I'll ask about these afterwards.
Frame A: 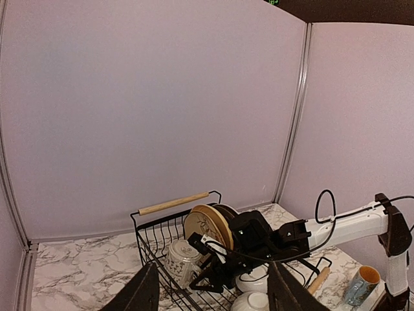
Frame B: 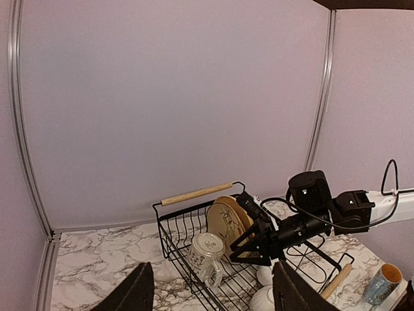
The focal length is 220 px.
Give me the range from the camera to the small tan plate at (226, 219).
About 24.5in
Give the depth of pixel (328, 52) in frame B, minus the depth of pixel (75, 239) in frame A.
6.8in
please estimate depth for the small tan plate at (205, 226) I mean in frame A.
About 24.3in
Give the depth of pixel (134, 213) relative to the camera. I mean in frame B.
About 30.5in
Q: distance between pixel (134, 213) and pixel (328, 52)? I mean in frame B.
About 42.7in
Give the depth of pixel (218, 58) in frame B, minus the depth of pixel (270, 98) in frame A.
-8.9in
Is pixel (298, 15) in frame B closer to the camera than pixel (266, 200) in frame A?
Yes
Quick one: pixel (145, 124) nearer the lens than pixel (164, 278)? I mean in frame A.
No
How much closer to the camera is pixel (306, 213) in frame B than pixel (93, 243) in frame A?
11.5in
